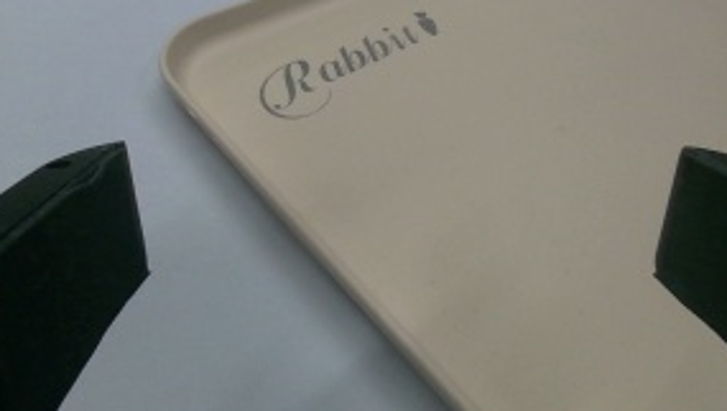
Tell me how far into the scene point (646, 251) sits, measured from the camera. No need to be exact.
0.19 metres.
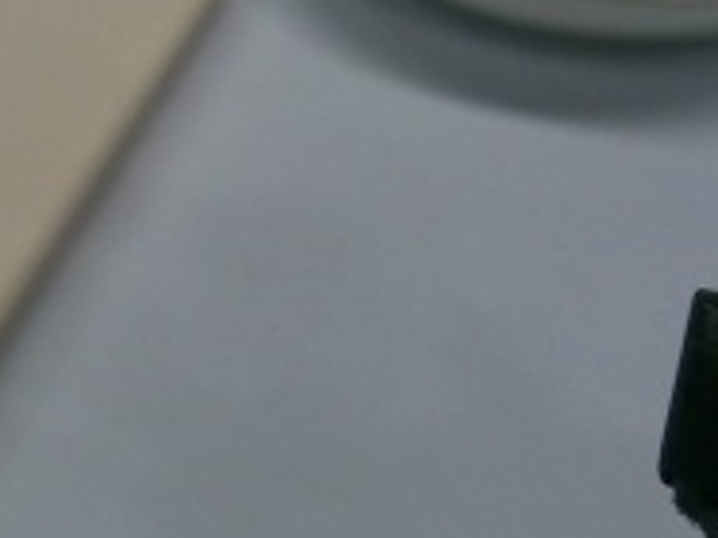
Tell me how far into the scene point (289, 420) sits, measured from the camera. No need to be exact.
0.16 metres.
